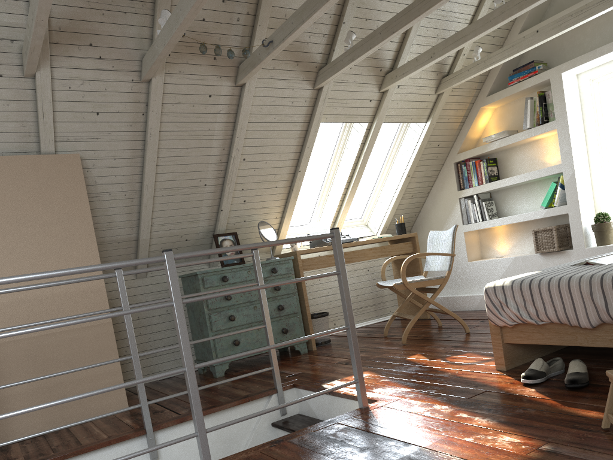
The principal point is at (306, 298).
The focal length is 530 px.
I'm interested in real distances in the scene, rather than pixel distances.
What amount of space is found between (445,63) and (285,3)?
1556mm

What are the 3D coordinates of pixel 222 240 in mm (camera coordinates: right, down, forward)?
(-638, -439, 3992)

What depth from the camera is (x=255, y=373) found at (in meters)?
3.00

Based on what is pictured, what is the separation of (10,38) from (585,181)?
3.91m

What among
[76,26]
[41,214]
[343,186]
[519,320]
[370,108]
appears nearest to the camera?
[519,320]

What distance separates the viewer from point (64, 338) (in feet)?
9.83

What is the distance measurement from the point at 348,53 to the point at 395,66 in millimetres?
704

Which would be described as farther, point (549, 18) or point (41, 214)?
point (549, 18)

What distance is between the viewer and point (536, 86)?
4.19 meters

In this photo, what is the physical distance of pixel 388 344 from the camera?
3.93 meters

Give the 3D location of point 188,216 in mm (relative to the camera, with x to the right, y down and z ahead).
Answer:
(-874, -606, 3892)

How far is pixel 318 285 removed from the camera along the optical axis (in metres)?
4.90

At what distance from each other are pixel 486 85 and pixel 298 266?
2.26 m

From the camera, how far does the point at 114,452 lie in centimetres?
262

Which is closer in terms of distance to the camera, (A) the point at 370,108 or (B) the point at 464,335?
(B) the point at 464,335

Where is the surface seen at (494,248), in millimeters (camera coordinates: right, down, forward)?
(1769, -466, 4946)

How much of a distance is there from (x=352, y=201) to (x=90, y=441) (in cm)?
297

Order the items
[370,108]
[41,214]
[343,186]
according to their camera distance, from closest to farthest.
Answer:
[41,214], [370,108], [343,186]

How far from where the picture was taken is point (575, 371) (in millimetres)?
2185

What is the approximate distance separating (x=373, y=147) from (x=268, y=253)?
1.26 m

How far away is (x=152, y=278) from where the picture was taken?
4.08 metres

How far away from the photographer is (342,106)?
3.90 metres

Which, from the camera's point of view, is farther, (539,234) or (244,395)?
(539,234)
